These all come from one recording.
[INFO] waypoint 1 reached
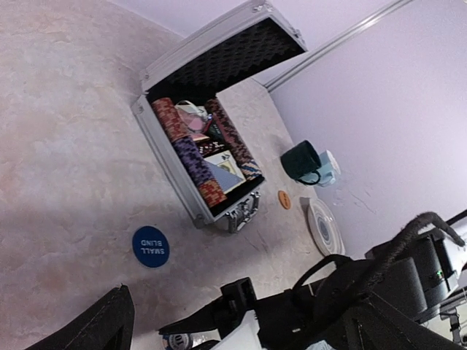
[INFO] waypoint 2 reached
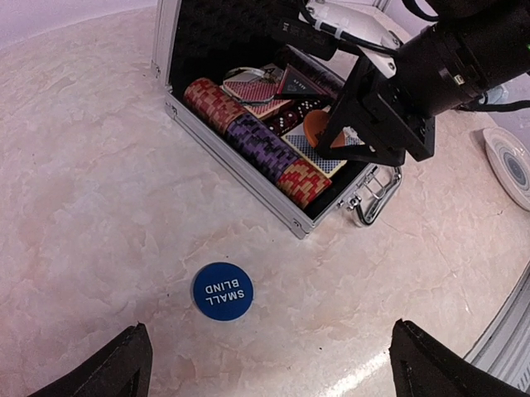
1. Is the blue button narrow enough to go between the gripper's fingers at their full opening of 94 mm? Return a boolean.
True
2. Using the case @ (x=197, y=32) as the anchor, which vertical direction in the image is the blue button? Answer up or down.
Down.
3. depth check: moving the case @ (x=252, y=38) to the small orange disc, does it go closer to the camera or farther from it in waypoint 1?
Farther.
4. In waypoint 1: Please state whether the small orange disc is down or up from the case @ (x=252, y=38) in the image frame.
Down.
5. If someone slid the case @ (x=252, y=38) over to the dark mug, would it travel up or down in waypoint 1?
Down.
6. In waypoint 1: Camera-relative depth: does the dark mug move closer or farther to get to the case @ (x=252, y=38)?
Closer.
